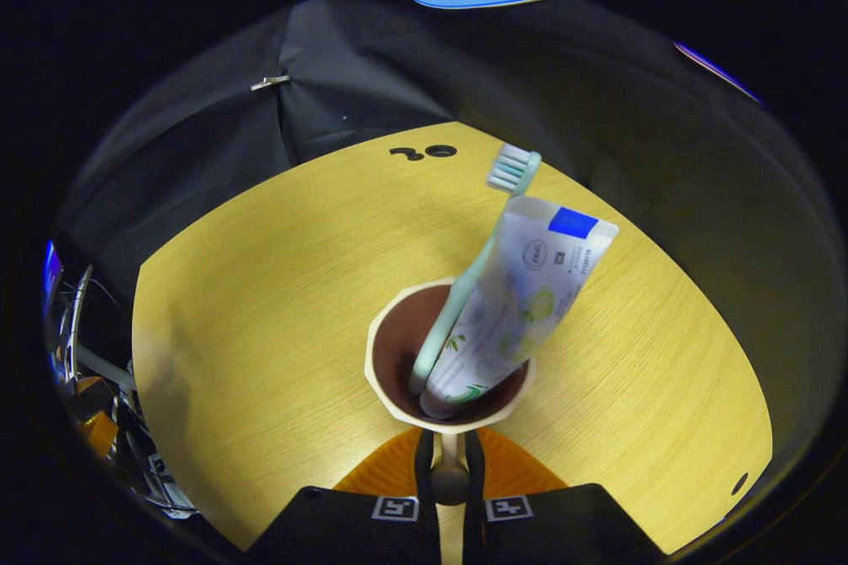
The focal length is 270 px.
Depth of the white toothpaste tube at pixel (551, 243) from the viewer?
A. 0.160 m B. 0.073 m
B
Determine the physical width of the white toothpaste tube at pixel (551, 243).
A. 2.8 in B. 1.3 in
B
